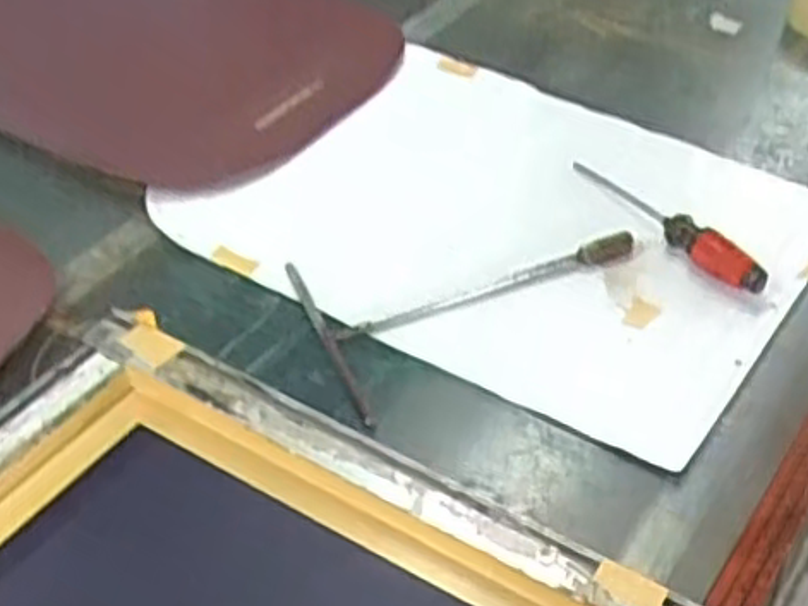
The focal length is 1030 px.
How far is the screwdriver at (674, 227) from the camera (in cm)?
93.6
